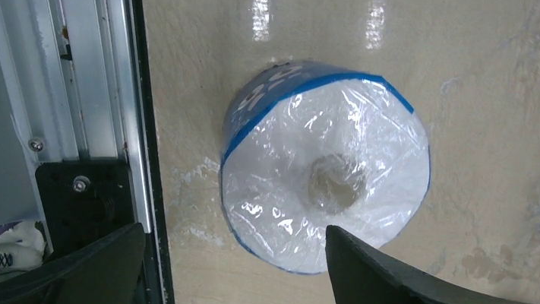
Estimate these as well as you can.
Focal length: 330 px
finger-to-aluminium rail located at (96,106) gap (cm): 16.2
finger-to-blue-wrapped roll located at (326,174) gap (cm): 5.4
